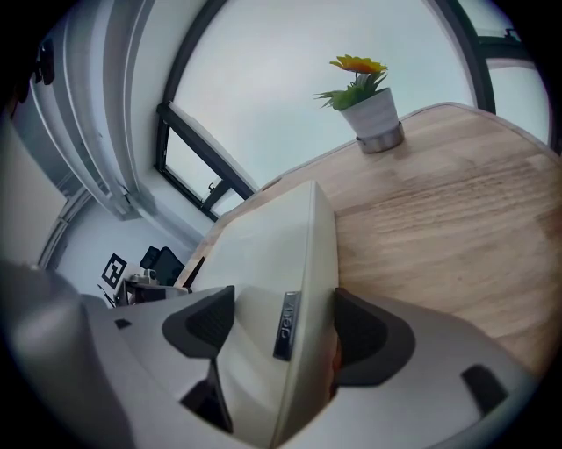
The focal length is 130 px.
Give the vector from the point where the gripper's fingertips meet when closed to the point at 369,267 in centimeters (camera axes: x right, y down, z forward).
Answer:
(8.9, -1.2, 0.3)

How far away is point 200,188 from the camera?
4.681 ft

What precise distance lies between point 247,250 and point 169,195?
1.93 m

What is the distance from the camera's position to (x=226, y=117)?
707 mm

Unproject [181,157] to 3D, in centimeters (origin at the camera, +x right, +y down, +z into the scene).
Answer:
(-104.5, -68.3, 108.3)

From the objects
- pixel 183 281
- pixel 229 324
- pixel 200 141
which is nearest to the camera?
pixel 229 324

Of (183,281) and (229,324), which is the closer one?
(229,324)

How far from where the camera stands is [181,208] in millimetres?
1471

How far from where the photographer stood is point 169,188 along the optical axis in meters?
1.38

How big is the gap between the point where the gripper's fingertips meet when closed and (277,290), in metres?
0.03

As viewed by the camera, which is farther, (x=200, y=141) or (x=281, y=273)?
(x=200, y=141)

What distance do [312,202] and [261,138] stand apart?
0.87 meters

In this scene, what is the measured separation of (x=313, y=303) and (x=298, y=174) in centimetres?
41.7

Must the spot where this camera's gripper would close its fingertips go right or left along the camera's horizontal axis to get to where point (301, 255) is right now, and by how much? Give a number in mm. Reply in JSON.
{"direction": "right", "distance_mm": 20}

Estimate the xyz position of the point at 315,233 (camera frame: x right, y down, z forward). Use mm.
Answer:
(25, 8, 100)

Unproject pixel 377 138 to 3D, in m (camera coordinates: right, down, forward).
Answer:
(0.173, -0.156, 0.189)

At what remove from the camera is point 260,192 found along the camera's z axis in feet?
1.99

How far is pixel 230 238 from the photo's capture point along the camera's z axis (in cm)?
16.3

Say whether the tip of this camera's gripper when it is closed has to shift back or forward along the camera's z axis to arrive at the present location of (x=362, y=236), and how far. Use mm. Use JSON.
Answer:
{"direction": "forward", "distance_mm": 30}

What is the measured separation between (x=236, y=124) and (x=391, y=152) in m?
0.92

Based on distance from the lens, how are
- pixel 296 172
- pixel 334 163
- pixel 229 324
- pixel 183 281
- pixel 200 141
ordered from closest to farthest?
1. pixel 229 324
2. pixel 334 163
3. pixel 296 172
4. pixel 183 281
5. pixel 200 141

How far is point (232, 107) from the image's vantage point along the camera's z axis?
646 millimetres

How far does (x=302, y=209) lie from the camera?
11.7cm

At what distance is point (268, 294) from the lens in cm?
8.5

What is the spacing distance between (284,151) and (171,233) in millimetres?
2141

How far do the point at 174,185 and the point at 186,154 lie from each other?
0.63 metres
